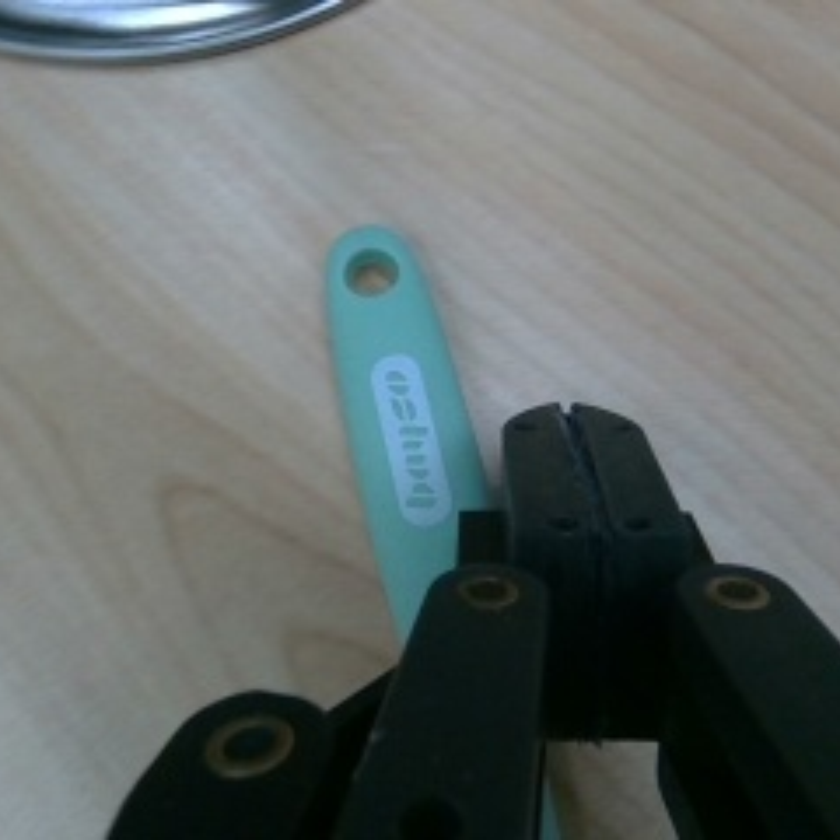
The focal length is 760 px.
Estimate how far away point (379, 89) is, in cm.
12.8
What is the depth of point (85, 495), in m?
0.110
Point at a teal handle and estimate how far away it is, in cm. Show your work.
Position in the image: (414, 453)
Opposite edges: (352, 440), (468, 414)
Span in the image = √((468 - 352)² + (440 - 414)²) = 119 px
True span ≈ 1.7 cm
Distance from the camera = focal length × true span / span in the image = 760 × 1.7 / 119 = 10.9 cm
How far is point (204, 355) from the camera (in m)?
0.116
